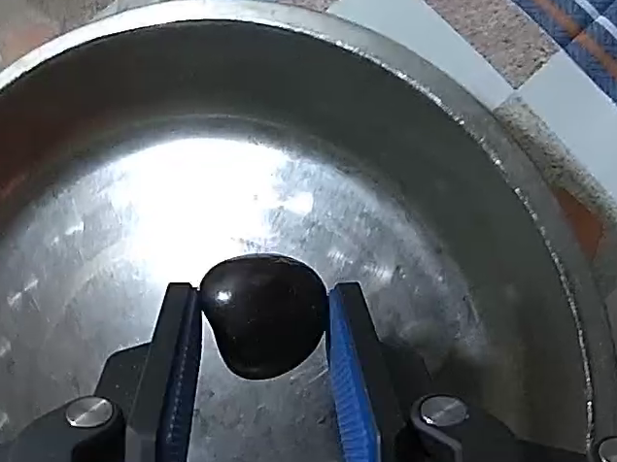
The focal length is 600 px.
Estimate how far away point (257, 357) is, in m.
0.121
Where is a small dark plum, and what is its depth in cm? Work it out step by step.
Location: (261, 328)
Edge pixels: (244, 256), (294, 369)
Size in the image = √((294 - 244)² + (369 - 256)²) = 124 px
Physical size ≈ 2.7 cm
Distance = focal length × physical size / size in the image = 600 × 2.7 / 124 = 13.1 cm
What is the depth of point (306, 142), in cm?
17.5
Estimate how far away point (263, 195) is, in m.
0.178
